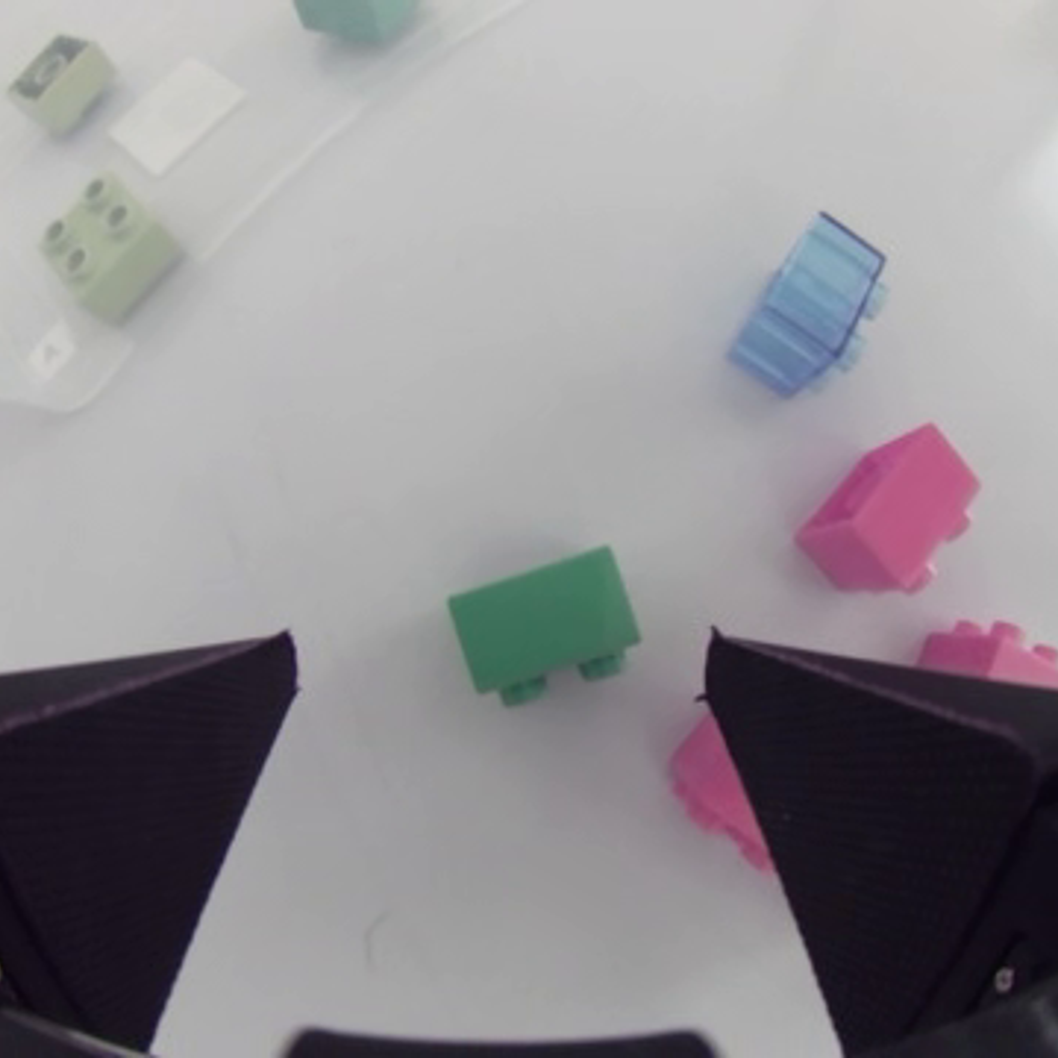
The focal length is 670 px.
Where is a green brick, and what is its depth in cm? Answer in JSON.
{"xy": [545, 621], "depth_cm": 11.8}
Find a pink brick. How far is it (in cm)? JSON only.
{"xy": [712, 792], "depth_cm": 11.1}
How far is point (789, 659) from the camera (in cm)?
8.0
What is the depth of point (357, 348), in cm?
16.1
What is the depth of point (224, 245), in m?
0.169
